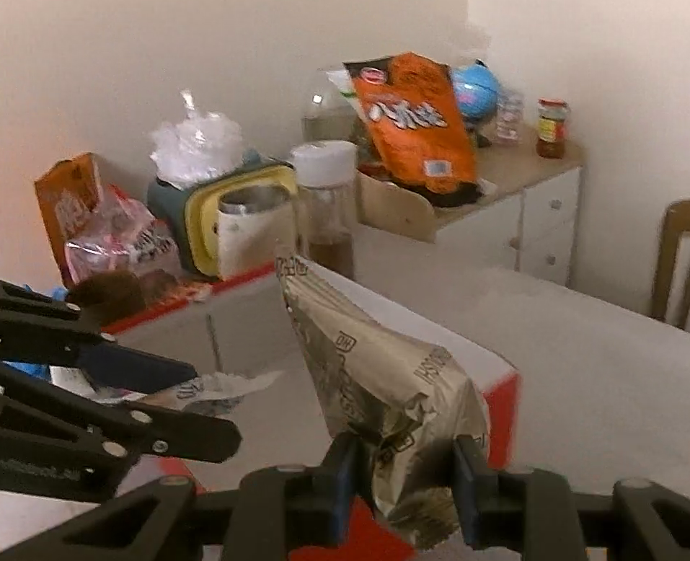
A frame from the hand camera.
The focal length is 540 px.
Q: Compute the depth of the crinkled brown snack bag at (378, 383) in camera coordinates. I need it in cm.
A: 12.4cm
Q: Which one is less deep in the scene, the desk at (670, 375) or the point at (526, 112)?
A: the desk at (670, 375)
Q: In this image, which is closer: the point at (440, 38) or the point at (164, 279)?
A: the point at (164, 279)
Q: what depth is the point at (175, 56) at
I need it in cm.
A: 78.2cm
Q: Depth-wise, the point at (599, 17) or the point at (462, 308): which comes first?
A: the point at (462, 308)
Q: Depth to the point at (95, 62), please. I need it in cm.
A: 69.5cm
